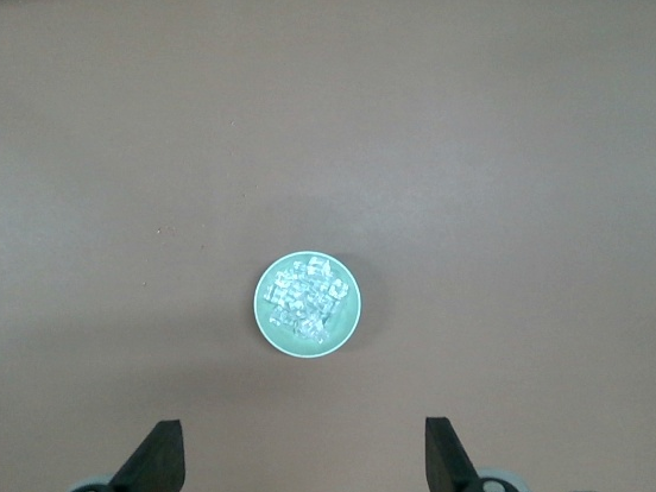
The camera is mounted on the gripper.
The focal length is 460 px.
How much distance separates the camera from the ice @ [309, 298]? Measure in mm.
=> Roughly 606mm
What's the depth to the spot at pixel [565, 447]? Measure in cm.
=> Roughly 63.6cm
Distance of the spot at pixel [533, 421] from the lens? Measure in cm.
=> Roughly 63.5cm
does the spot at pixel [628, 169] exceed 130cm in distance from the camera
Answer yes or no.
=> No
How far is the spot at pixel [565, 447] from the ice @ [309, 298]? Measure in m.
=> Roughly 0.424m
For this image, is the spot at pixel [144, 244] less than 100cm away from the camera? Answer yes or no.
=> Yes
